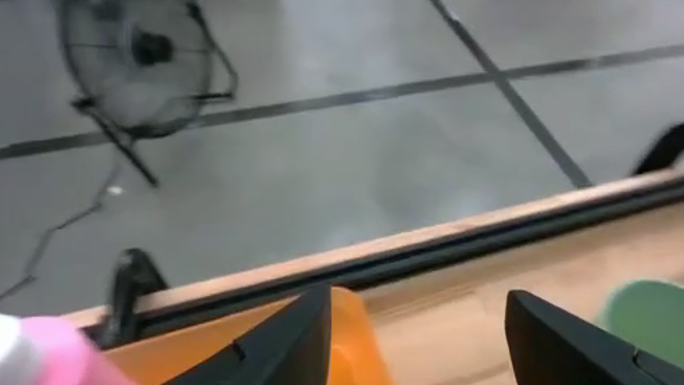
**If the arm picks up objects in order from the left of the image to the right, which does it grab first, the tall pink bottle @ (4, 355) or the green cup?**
the tall pink bottle

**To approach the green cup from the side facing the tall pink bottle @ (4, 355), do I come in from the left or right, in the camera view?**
left

